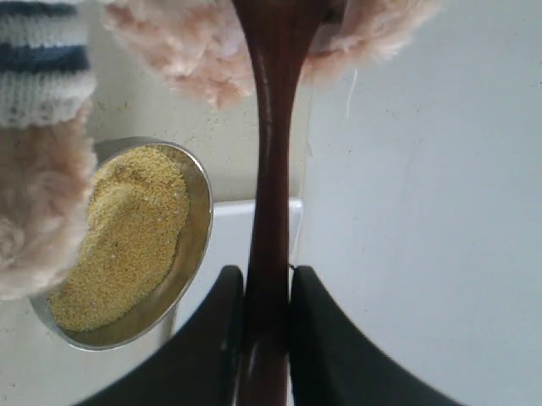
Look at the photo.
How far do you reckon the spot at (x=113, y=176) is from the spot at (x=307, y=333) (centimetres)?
21.6
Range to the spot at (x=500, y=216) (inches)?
19.7
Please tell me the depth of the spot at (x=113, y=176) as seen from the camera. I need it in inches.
10.6
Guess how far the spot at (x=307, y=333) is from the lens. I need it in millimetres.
85
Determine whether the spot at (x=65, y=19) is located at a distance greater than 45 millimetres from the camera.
yes
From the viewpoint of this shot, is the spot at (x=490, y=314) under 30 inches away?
yes
